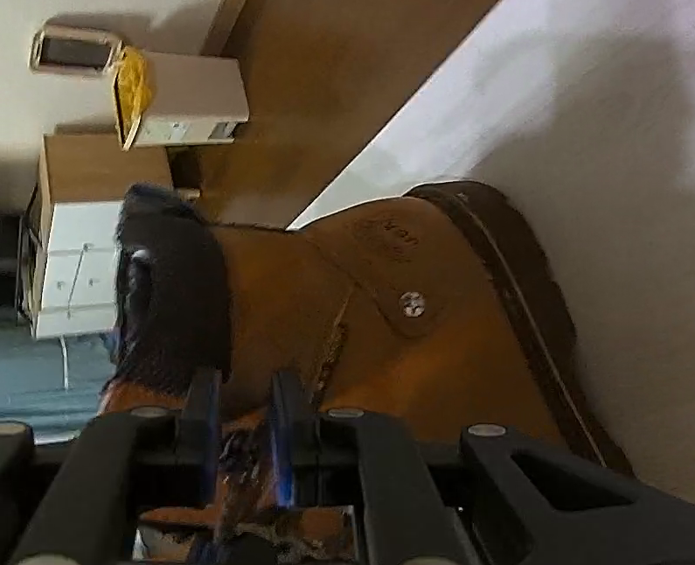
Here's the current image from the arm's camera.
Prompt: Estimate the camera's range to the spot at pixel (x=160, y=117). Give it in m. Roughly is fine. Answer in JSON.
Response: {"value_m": 1.90}

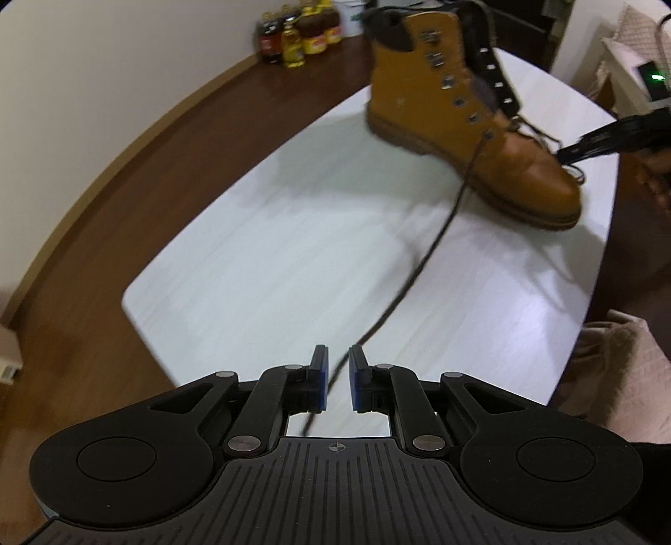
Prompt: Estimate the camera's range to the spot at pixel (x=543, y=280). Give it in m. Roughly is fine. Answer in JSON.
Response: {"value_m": 0.27}

